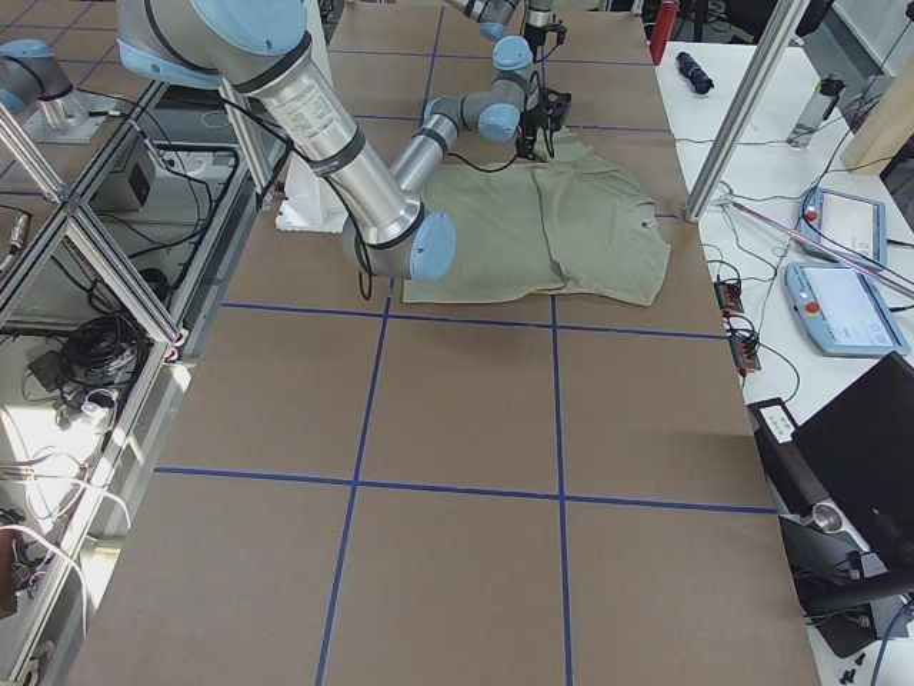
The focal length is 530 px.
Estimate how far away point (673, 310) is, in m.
1.267
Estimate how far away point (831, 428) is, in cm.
92.1
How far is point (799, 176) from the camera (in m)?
1.717
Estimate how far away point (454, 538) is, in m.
0.964
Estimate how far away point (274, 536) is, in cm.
96.3
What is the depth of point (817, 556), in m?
1.002
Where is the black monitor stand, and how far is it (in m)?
(837, 583), 0.975 m
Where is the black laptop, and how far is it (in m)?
(850, 462), 0.895 m
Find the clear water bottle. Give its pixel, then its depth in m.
(814, 113), 1.833 m
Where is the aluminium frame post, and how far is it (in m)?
(764, 59), 1.072 m
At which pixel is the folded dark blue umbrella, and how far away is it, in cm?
(696, 75), 199.8 cm
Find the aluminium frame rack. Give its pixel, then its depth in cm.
(112, 276), 174.7 cm
